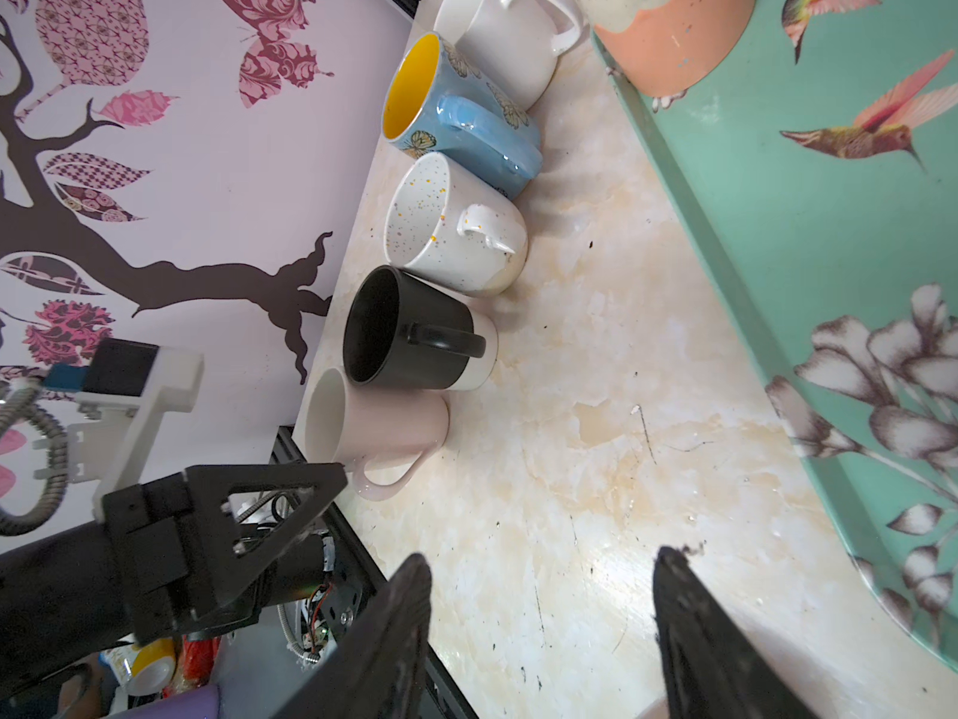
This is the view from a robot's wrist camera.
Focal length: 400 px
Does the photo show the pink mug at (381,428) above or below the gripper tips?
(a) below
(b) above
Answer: b
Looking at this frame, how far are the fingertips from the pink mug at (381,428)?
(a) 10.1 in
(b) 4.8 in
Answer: a
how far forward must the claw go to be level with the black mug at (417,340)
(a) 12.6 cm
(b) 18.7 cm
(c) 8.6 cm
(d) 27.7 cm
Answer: b
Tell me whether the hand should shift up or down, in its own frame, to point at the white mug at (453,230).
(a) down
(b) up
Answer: b
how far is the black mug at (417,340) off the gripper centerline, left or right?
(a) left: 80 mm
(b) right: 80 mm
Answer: a
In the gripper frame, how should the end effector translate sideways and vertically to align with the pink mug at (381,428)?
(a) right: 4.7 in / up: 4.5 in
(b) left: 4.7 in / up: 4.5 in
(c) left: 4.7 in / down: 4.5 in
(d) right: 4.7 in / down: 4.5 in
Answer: c
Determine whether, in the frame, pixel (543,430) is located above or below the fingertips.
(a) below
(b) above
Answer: b
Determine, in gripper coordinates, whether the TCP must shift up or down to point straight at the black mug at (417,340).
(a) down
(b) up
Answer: a
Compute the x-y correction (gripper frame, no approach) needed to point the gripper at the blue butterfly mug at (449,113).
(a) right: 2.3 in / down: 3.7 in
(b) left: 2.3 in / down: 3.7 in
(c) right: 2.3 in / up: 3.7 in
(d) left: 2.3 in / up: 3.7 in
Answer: d
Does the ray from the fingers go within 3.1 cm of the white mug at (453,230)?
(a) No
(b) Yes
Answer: a
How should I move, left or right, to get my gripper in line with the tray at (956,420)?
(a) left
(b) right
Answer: b
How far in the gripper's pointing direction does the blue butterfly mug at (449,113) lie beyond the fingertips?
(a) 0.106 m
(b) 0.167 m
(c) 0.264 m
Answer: c
